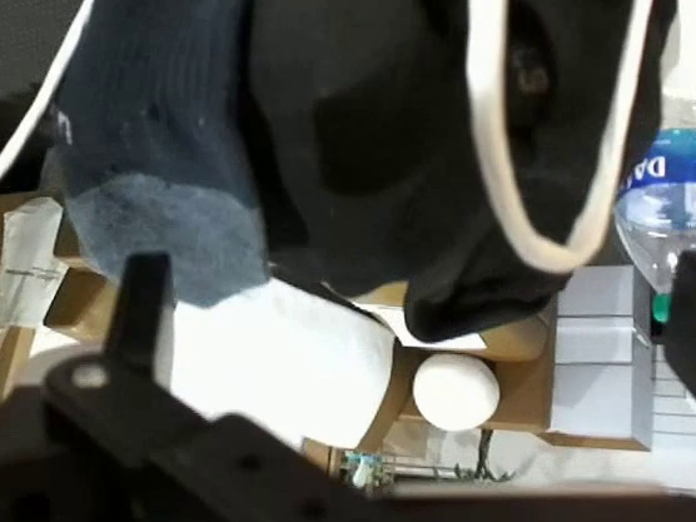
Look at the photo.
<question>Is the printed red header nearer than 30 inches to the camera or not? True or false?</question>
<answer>I don't see the printed red header anywhere in the frame.</answer>
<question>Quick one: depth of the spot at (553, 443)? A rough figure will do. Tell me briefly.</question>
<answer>Approximately 114 inches.</answer>
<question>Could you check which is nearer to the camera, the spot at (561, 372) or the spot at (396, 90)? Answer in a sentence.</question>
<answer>I'd say the spot at (396, 90).</answer>
